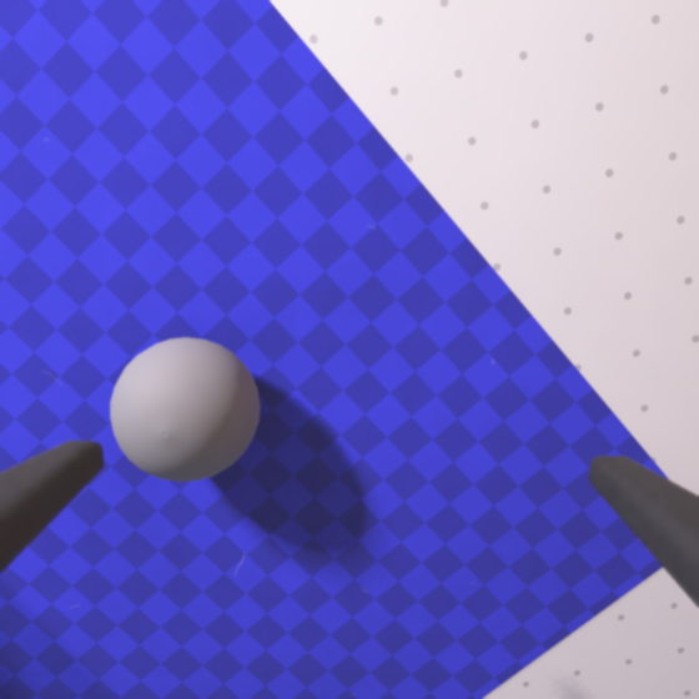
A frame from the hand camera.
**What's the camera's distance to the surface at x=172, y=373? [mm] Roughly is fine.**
194 mm.

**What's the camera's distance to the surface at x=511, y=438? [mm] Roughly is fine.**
252 mm.

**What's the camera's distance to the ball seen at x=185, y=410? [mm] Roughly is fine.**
191 mm.

